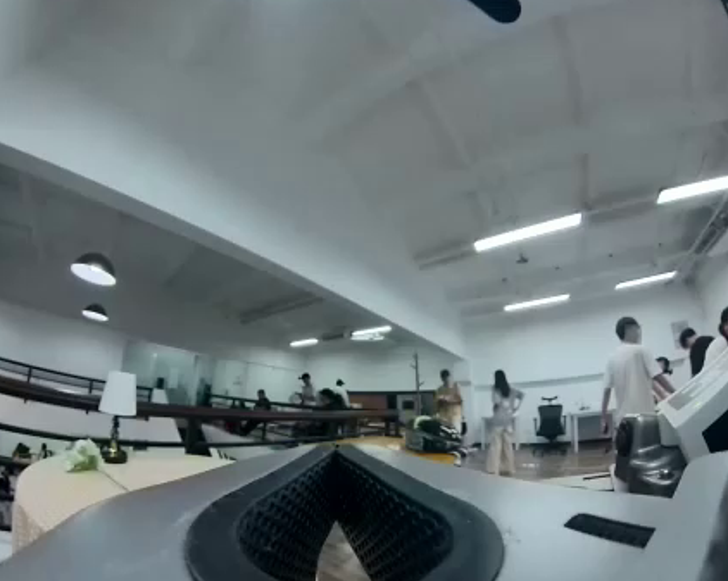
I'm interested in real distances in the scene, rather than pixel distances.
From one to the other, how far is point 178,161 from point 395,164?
2228mm

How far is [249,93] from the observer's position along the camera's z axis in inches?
78.65

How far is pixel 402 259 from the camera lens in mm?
4054

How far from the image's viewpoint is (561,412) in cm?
424.4

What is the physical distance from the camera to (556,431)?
4.08 metres

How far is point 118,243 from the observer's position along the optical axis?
10.696 ft

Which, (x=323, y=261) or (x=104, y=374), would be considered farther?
(x=104, y=374)

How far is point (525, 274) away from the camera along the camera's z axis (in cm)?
482.0

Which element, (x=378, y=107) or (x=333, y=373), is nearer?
(x=378, y=107)

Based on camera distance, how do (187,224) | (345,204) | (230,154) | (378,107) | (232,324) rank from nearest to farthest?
1. (187,224)
2. (230,154)
3. (378,107)
4. (345,204)
5. (232,324)

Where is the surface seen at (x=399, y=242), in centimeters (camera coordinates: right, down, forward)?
(54.9, -74.8, 406.9)

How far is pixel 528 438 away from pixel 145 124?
7.21 m

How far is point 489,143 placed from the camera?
8.470 ft

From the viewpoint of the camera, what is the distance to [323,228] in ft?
8.56

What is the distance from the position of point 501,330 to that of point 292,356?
4.98m

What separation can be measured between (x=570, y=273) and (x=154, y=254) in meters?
7.70

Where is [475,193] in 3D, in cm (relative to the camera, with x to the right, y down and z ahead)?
(142.9, -124.2, 323.4)

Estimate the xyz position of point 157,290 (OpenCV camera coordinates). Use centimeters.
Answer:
(-441.2, -9.3, 464.3)

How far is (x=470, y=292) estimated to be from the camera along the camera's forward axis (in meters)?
5.46

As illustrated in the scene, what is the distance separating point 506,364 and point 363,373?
10.768 ft

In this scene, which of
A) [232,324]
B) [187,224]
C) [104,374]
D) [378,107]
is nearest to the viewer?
[187,224]

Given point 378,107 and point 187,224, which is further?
point 378,107

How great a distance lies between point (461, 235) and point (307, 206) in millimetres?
2511
